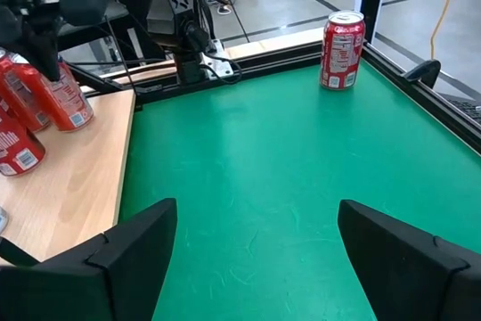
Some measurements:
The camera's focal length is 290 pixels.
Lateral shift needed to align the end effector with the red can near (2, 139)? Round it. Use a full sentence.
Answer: Lining my fingers up with the red can near (2, 139) takes a sideways move of 31 cm to the left.
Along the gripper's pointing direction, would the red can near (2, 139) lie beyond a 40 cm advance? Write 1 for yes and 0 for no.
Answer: 0
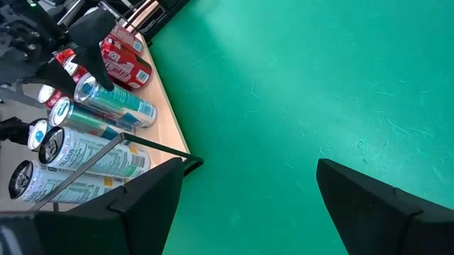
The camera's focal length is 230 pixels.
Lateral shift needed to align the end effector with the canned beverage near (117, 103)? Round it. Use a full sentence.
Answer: Lining my fingers up with the canned beverage near (117, 103) takes a sideways move of 21 cm to the left.
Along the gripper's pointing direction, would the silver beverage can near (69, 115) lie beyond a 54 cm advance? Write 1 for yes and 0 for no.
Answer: 0
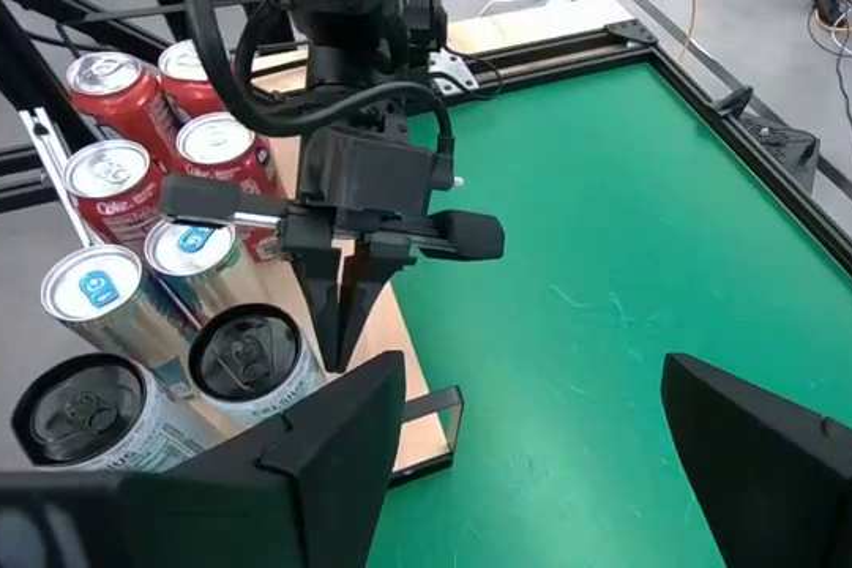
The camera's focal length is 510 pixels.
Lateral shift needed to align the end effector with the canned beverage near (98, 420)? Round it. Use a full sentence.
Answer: Lining my fingers up with the canned beverage near (98, 420) takes a sideways move of 19 cm to the left.
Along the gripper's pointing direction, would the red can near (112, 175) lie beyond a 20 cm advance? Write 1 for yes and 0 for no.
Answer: 1
